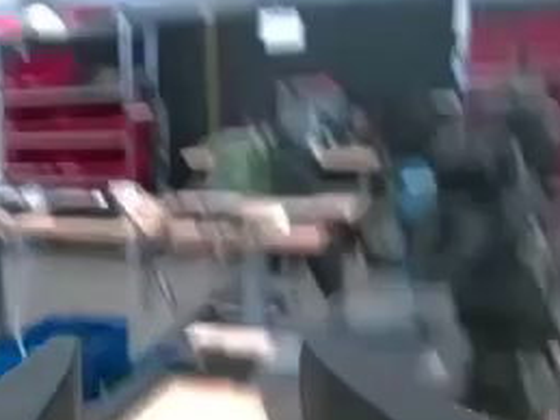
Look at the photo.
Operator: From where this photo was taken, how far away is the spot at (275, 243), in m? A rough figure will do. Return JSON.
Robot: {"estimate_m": 2.2}
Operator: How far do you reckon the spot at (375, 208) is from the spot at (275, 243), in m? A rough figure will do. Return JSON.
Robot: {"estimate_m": 1.6}
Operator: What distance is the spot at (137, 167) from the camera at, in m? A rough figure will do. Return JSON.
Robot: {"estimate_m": 5.2}
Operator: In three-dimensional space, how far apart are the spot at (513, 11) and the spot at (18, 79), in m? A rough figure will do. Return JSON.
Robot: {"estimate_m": 3.4}
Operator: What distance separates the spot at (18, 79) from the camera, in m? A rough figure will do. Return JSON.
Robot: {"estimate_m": 5.2}
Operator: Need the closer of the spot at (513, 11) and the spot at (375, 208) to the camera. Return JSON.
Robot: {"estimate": "spot at (375, 208)"}
